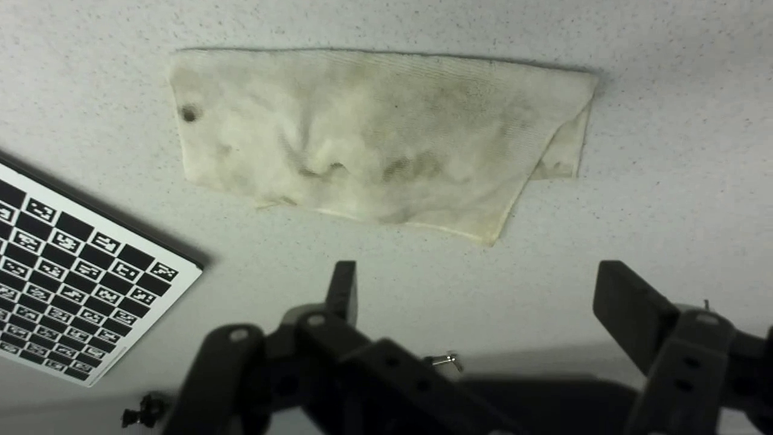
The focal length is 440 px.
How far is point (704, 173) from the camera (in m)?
0.371
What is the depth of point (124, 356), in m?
0.635
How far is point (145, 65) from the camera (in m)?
0.324
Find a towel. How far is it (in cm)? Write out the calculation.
Location: (384, 138)
Edges: (175, 109), (578, 164)
Apparent span = √((578 - 175)² + (164 - 109)²) = 407 px
Physical span ≈ 32.9 cm
Depth = focal length × physical span / apparent span = 440 × 32.9 / 407 = 35.6 cm
